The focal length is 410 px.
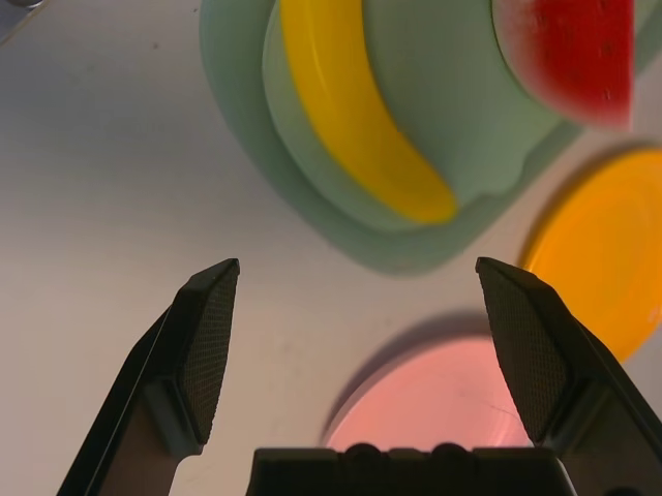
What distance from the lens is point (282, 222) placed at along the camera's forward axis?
0.231 meters

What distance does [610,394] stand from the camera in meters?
0.073

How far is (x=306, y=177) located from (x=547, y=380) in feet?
0.568

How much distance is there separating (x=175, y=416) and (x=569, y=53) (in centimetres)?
25.3

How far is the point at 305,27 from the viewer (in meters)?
0.187

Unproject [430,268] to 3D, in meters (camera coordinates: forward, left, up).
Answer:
(0.267, -0.069, -0.014)

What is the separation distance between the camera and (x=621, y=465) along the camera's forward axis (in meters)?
0.070

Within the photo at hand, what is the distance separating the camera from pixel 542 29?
217 millimetres

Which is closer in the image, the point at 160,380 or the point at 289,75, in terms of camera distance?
the point at 160,380

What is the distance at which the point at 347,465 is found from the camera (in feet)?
0.204

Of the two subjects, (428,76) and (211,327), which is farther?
(428,76)

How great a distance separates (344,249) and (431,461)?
187 millimetres

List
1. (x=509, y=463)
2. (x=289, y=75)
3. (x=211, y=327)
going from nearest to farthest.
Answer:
1. (x=509, y=463)
2. (x=211, y=327)
3. (x=289, y=75)

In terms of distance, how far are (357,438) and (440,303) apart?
113 mm

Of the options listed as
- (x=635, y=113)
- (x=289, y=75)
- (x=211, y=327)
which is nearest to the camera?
(x=211, y=327)

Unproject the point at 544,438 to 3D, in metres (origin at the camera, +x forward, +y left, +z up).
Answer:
(0.085, -0.046, -0.041)

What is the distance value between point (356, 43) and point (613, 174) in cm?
23.1

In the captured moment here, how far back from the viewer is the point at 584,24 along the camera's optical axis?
211mm

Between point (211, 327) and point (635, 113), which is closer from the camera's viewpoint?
point (211, 327)

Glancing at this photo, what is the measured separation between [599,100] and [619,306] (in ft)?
0.656

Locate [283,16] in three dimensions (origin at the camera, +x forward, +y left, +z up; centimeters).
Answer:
(18.9, 2.0, 10.8)

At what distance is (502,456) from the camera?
0.063 meters

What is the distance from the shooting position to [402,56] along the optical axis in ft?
0.764
